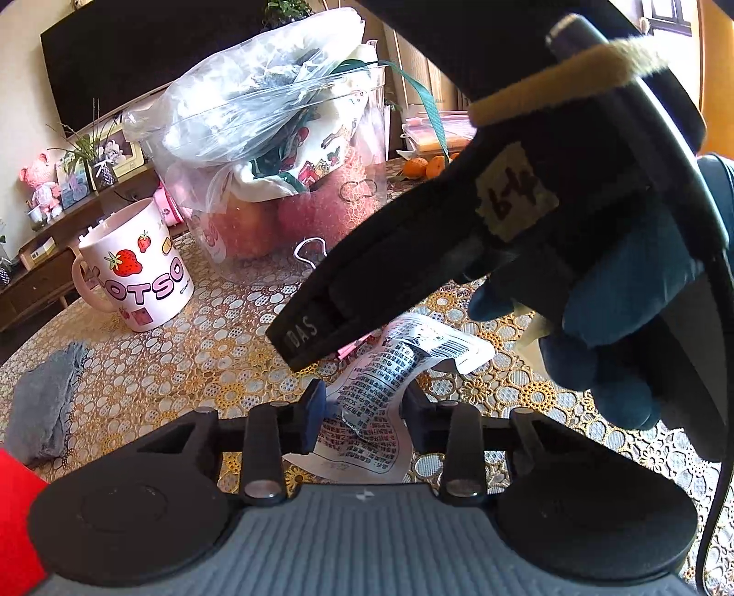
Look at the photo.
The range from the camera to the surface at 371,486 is 6.1 cm.
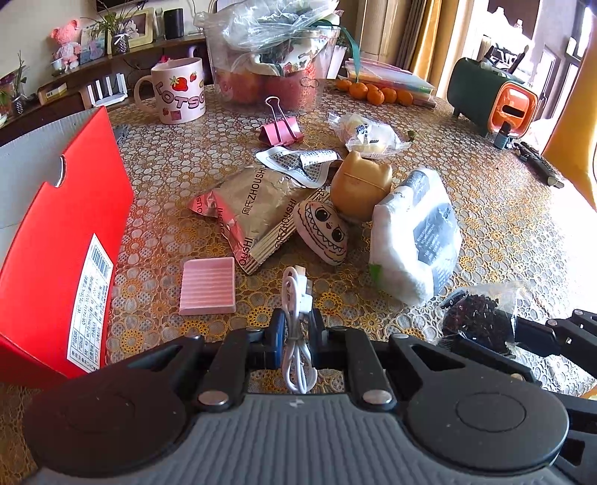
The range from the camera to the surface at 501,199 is 30.8 cm.
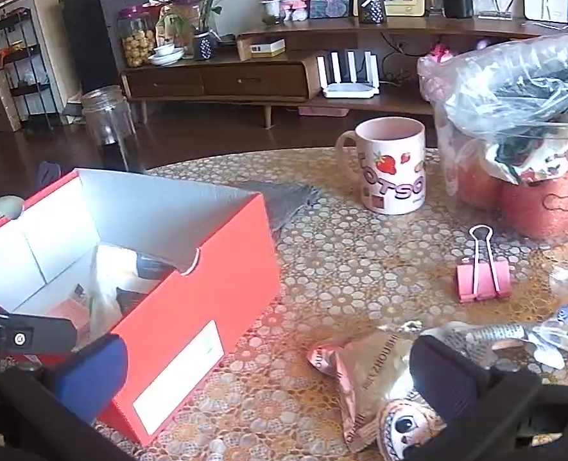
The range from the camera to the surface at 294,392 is 35.4 cm.
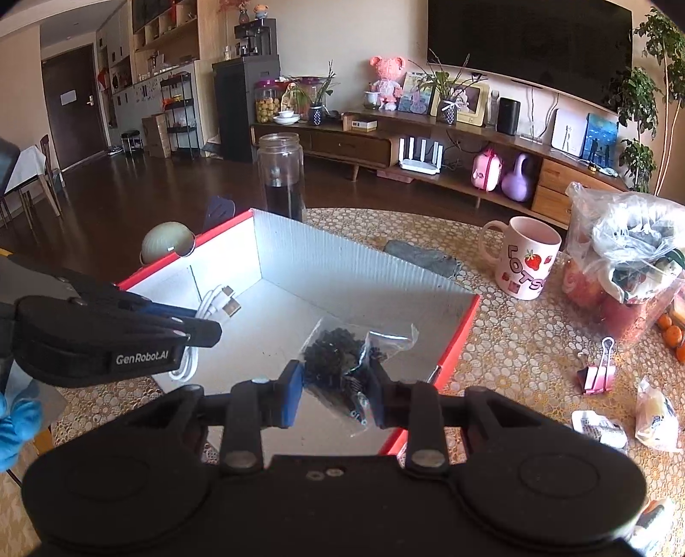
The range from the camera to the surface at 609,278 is 29.7 cm.
